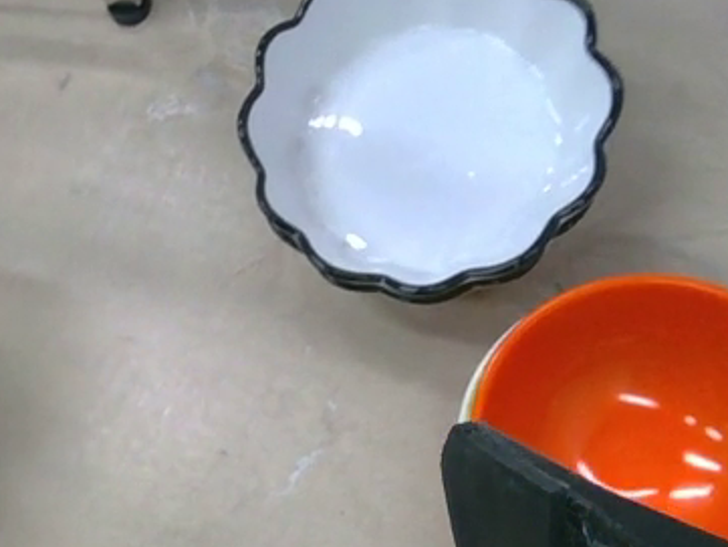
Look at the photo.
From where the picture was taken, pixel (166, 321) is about 0.406 meters away.
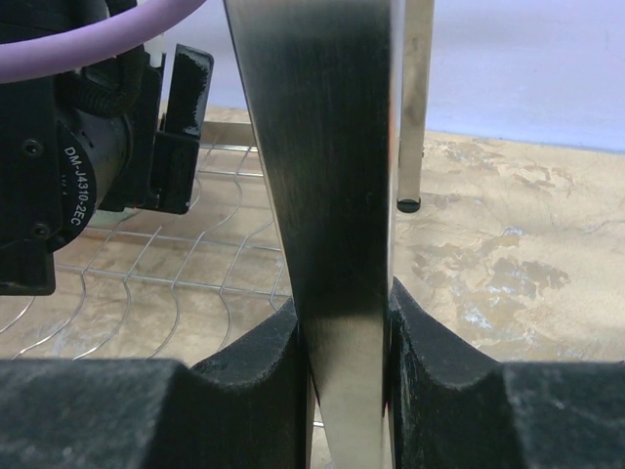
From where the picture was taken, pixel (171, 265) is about 0.395 meters away.
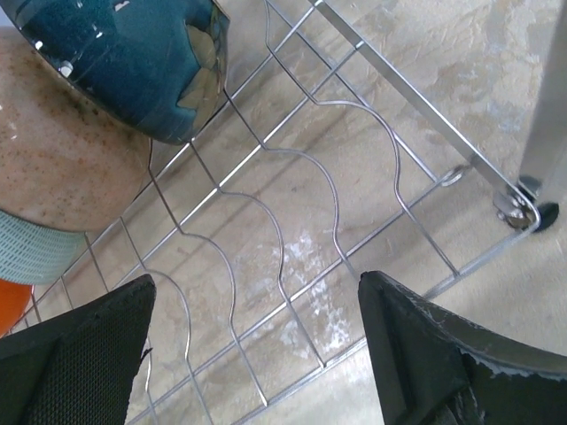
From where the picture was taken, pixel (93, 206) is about 0.207 meters away.
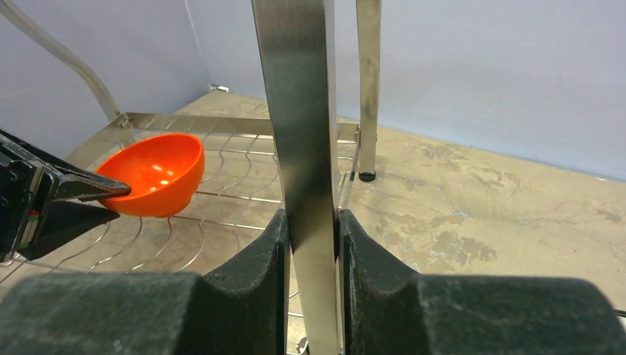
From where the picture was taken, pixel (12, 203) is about 0.217 meters away.
